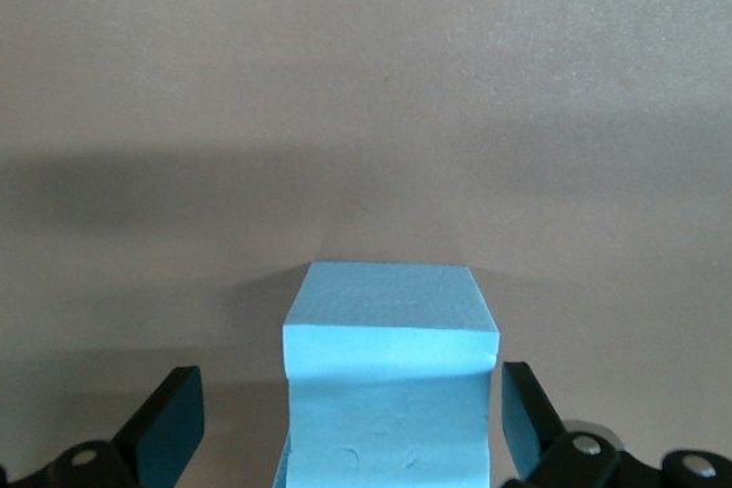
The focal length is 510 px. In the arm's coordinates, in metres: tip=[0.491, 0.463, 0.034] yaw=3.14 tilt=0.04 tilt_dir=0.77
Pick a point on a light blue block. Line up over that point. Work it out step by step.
Light blue block: pixel (390, 344)
Going straight down, the gripper lands at: (352, 372)
Gap right in the picture ≈ 0.013 m
Gap up in the picture ≈ 0.020 m
Picture right, in the arm's axes = (cos(yaw), sin(yaw)) = (cos(3.14), sin(3.14)) = (-1.000, 0.002)
Picture up, in the arm's axes = (-sin(yaw), cos(yaw)) = (-0.002, -1.000)
Move = gap right × picture right + gap up × picture up = 0.013 × (-1.000, 0.002) + 0.020 × (-0.002, -1.000) = (-0.013, -0.020) m
Goal = tip + move = (0.491, 0.463) + (-0.013, -0.020) = (0.478, 0.443) m
Distance to move = √((-0.013)² + (-0.020)²) = 0.024 m
Lined up before moving (within 0.02 m)? 0.024 ≥ 0.02, so no
